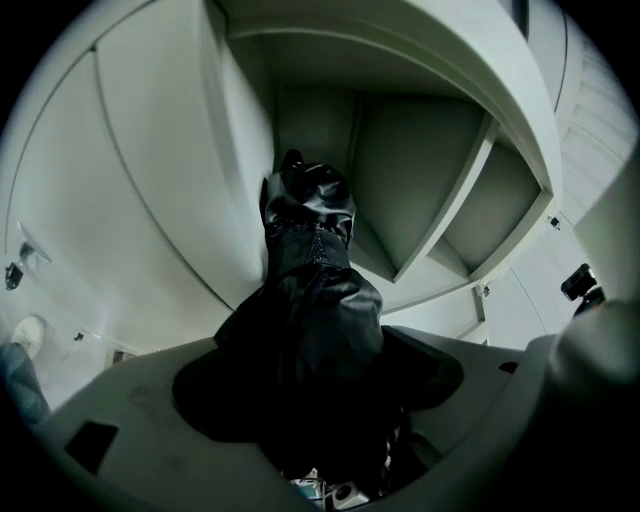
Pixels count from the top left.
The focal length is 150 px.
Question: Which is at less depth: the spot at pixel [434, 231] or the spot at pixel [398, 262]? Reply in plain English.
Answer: The spot at pixel [434, 231] is nearer the lens.

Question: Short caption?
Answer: Black gripper reaching into an open compartment

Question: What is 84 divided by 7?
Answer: 12

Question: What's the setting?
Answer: It's a room with pale cabinets or lockers, one of them open.

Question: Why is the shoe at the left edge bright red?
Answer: The shoe at the left edge isn't red; it's whitish.

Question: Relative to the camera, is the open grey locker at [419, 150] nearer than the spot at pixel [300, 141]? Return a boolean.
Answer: true

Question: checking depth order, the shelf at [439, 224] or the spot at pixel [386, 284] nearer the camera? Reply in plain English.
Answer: I'd say the shelf at [439, 224].

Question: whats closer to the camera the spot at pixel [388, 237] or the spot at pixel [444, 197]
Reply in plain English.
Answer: The spot at pixel [444, 197].

